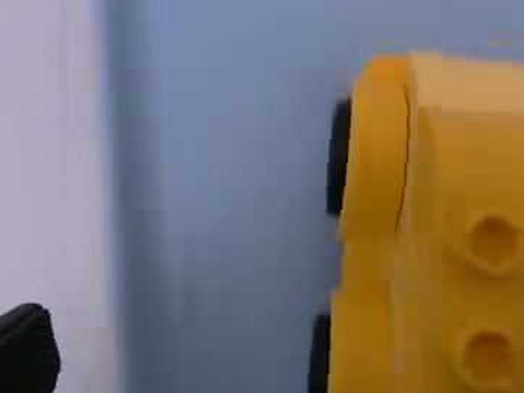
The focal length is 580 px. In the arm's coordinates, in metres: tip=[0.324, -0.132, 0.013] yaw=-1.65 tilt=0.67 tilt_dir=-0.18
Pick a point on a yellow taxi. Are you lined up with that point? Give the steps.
Yellow taxi: pixel (501, 321)
Where the gripper would land if lowered vertically: (315, 302)
Gap right in the image ≈ 0.022 m
Gap up in the image ≈ 0.004 m
Image right, in the arm's axes = (cos(yaw), sin(yaw)) = (cos(-1.65), sin(-1.65)) = (-0.079, -0.997)
Image up, in the arm's axes = (-sin(yaw), cos(yaw)) = (0.997, -0.079)
Move = gap right × image right + gap up × image up = 0.022 × (-0.079, -0.997) + 0.004 × (0.997, -0.079) = (0.002, -0.022) m
Goal = tip + move = (0.324, -0.132) + (0.002, -0.022) = (0.326, -0.154) m
Length of the move = √(0.002² + (-0.022)²) = 0.022 m
Lined up (within 0.02 m)? 0.022 ≥ 0.02, so no
